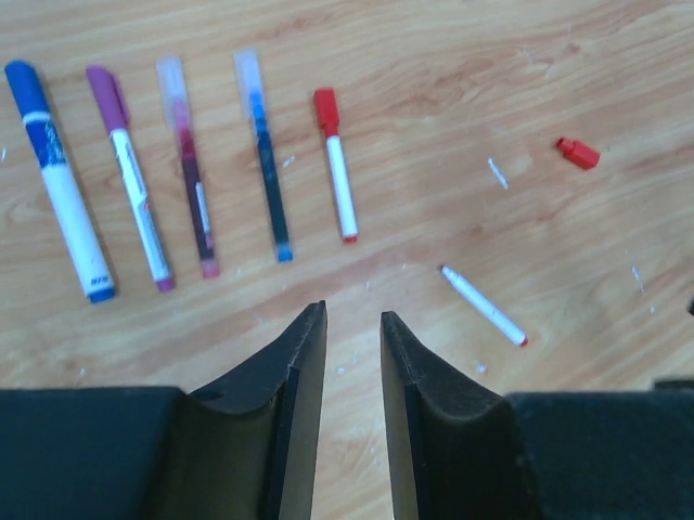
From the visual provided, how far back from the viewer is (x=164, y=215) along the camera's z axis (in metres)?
0.26

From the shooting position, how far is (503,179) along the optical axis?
0.32m

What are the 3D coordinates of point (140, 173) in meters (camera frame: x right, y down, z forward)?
(-0.129, -0.054, 0.254)

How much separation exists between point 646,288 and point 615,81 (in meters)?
0.18

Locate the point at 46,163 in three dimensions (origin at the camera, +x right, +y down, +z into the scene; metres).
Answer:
(-0.174, -0.057, 0.236)

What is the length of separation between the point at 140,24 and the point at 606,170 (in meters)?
0.36

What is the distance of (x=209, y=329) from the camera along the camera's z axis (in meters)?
0.26

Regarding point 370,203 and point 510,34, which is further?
point 510,34

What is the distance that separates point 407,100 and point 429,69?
0.03 meters

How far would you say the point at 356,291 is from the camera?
0.28m

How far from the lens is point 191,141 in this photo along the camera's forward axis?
26.2 centimetres

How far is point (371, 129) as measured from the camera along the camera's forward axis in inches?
11.76

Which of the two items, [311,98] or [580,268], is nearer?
[311,98]

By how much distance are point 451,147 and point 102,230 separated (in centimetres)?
24.0

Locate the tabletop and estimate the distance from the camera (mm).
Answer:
[455,65], 320 mm

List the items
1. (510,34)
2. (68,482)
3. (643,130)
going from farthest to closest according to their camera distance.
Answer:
(643,130), (510,34), (68,482)

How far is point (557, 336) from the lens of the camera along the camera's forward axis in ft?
1.04

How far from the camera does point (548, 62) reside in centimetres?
34.0
